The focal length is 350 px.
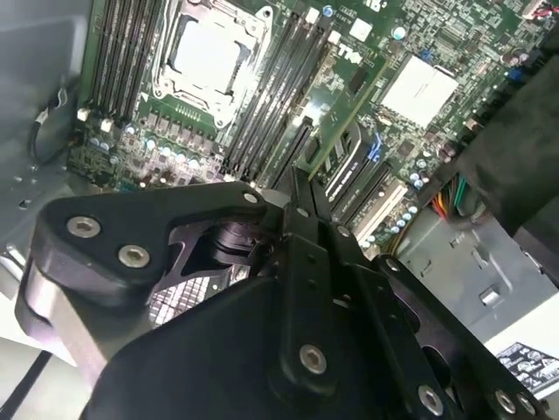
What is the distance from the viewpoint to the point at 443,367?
3.75 inches

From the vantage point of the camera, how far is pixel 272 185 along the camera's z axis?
32.2 cm

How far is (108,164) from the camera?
0.329 m

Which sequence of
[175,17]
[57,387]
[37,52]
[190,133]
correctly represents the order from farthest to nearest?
[57,387]
[190,133]
[175,17]
[37,52]

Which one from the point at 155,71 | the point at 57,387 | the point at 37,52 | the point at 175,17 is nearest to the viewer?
the point at 37,52

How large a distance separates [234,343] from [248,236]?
0.047 m

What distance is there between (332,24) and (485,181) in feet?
0.513

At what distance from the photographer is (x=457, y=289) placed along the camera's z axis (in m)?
0.258

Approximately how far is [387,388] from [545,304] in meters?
0.185

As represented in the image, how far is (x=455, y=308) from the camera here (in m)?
0.252

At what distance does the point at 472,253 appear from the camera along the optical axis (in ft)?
0.851

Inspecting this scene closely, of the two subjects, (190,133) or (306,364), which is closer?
(306,364)

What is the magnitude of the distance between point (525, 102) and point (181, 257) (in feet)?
0.842

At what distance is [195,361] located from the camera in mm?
60

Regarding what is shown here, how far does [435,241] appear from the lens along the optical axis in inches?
11.95

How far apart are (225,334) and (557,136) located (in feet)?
0.765

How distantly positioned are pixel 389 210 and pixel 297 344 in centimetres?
27.4

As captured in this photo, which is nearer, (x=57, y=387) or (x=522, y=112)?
(x=522, y=112)

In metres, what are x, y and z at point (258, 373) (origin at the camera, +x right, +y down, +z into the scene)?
(-0.004, 0.031, 0.064)

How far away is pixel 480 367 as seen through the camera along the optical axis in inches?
3.46

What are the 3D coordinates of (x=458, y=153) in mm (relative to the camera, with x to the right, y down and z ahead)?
(155, -47, 295)

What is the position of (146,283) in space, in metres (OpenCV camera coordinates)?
(-0.026, 0.015, 0.068)

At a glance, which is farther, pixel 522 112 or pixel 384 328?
pixel 522 112
